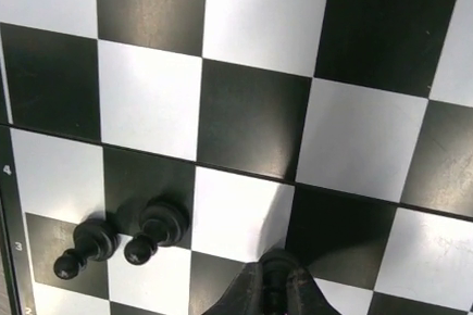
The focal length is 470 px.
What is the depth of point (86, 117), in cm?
14.6
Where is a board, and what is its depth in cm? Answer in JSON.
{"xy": [446, 118], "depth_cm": 12.7}
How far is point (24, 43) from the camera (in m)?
0.139
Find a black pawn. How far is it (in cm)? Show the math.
Location: (94, 232)
Opposite edges: (54, 263), (113, 229)
Apparent size = √((113 - 54)² + (263 - 229)²) = 68 px
Actual size ≈ 2.1 cm
Depth = focal length × actual size / apparent size = 470 × 2.1 / 68 = 14.5 cm
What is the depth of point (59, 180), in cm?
15.9
